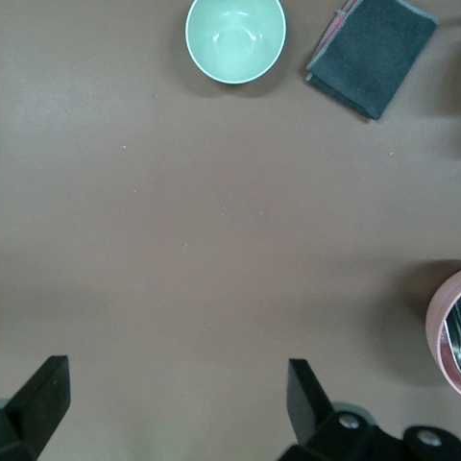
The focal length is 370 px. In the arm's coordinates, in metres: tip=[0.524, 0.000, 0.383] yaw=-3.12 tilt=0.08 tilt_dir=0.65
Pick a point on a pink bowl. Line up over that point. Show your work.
Pink bowl: at (449, 292)
Going straight down, the gripper lands at: (212, 230)
Offset right in the image: about 0.305 m
Offset up in the image: about -0.072 m
Image right, in the arm's axes = (cos(yaw), sin(yaw)) = (cos(-3.12), sin(-3.12)) = (-1.000, -0.022)
Image up, in the arm's axes = (-sin(yaw), cos(yaw)) = (0.022, -1.000)
Move = offset right * image right + offset up * image up = 0.305 * (-1.000, -0.022) + (-0.072) * (0.022, -1.000) = (-0.307, 0.065) m
Goal = tip + move = (0.524, 0.000) + (-0.307, 0.065) = (0.217, 0.065) m
Length of the move = sqrt((-0.307)^2 + 0.065^2) = 0.314 m
Lined up to begin with (within 0.02 m)? 0.314 >= 0.02, so no
